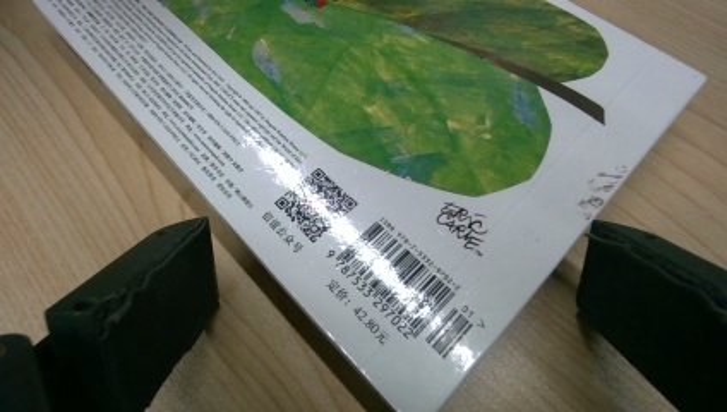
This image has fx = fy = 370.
What's the range from the camera to the spot at (578, 339)? Answer: Maybe 92 millimetres.
Which one is closer up, the spot at (698, 371) or the spot at (215, 115)? Answer: The spot at (698, 371) is closer to the camera.
camera to the spot at (335, 112) distance pls Answer: 93 millimetres or so.
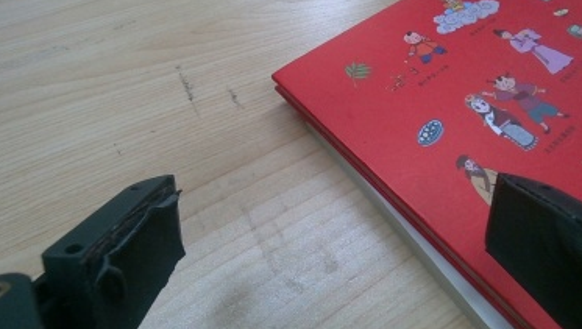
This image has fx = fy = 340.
What's the range from the camera to the spot at (383, 180)? Answer: Maybe 131 millimetres.
Which one is closer up, the spot at (158, 10) or the spot at (570, 72)? Answer: The spot at (570, 72) is closer to the camera.
camera to the spot at (379, 258) distance pls Answer: 136 millimetres or so.
